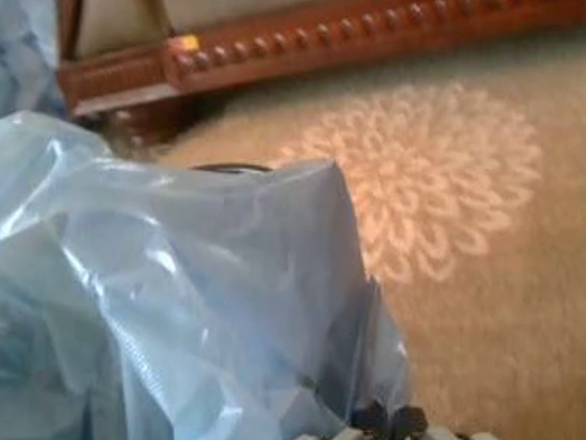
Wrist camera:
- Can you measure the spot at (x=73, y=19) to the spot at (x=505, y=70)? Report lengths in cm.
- 79.3 cm.
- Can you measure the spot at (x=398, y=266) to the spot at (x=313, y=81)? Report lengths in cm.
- 53.8 cm.
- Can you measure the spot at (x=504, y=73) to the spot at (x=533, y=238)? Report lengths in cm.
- 36.1 cm.
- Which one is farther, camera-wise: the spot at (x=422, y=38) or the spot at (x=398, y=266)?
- The spot at (x=422, y=38).
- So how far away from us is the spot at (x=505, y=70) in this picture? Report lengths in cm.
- 86.1 cm.
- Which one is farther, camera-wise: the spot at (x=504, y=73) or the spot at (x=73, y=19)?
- The spot at (x=73, y=19).
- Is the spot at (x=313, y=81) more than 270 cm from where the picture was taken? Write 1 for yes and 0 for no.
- 0
